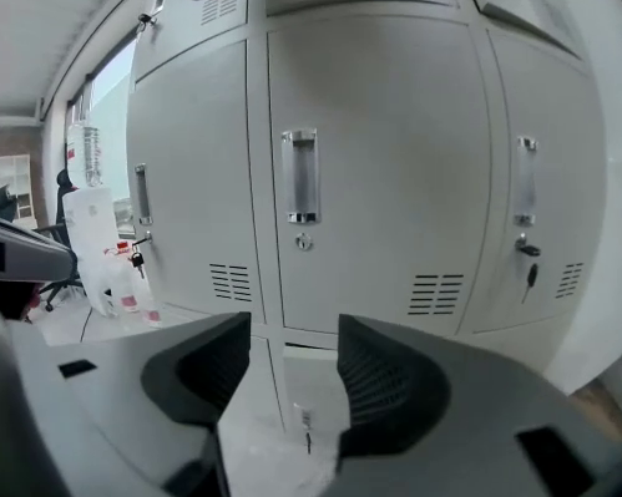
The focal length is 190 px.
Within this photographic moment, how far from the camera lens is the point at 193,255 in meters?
0.27

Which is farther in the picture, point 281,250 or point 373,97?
point 281,250

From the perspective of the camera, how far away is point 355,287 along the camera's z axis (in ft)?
0.79

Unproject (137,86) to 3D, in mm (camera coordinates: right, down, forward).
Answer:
(-318, -292, 185)

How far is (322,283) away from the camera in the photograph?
246 millimetres

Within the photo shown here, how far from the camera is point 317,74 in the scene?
16.1 centimetres

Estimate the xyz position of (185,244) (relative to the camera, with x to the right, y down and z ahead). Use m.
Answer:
(-0.202, -0.002, 0.266)

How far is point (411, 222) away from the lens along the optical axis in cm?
20.1

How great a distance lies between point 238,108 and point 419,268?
0.985 feet

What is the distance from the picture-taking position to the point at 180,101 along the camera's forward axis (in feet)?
0.62

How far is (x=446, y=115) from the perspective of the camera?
0.15m

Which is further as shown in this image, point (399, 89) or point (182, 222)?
point (182, 222)

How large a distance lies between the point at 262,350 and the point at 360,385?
0.914ft

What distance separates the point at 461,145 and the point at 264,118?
0.23 metres

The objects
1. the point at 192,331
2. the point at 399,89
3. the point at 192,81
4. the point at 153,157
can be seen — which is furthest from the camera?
the point at 153,157

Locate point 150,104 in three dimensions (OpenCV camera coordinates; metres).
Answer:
(-0.271, -0.239, 0.195)

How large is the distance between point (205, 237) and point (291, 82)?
9.50 inches

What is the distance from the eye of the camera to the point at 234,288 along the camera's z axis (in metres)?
0.28

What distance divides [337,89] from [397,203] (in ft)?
0.48

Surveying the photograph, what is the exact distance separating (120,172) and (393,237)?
1.21m

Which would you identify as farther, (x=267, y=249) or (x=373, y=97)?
(x=267, y=249)

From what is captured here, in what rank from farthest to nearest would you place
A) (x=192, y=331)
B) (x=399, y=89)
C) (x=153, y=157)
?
(x=153, y=157) → (x=399, y=89) → (x=192, y=331)

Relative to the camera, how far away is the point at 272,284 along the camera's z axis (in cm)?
26.1
